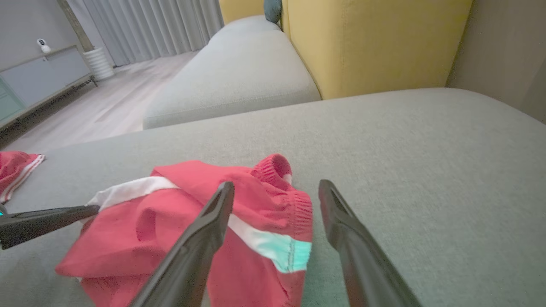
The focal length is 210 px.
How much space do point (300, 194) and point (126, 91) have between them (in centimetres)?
266.4

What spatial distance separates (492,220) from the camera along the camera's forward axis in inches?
7.34

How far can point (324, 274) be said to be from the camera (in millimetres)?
177

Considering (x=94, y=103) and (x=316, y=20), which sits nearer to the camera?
(x=316, y=20)

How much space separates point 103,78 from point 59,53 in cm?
69.8

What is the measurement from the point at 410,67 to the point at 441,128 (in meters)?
0.285

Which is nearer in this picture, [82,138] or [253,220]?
[253,220]

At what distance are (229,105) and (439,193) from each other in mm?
533

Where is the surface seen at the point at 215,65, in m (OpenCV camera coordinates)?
(-0.229, -0.415, 0.818)

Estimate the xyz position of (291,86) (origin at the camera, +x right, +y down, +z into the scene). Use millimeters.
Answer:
(54, -246, 613)

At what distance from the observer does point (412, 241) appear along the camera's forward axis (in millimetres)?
184

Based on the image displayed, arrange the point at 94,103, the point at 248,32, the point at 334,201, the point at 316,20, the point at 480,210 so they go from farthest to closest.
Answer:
the point at 94,103, the point at 248,32, the point at 316,20, the point at 480,210, the point at 334,201

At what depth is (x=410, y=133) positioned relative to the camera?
29.5 centimetres

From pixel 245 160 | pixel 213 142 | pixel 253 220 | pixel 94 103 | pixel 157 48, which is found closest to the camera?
pixel 253 220

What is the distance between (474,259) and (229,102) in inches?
23.28

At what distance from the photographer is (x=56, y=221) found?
20.4cm

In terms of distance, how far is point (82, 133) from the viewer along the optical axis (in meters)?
1.488

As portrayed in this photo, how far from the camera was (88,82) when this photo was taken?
2.732 metres

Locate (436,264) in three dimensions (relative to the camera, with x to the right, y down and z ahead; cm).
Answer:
(13.5, 7.8, 16.9)

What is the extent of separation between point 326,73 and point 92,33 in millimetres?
4079

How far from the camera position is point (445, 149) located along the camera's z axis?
10.31 inches

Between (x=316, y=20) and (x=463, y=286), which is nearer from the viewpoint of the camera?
(x=463, y=286)

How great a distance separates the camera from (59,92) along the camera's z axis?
2051 mm
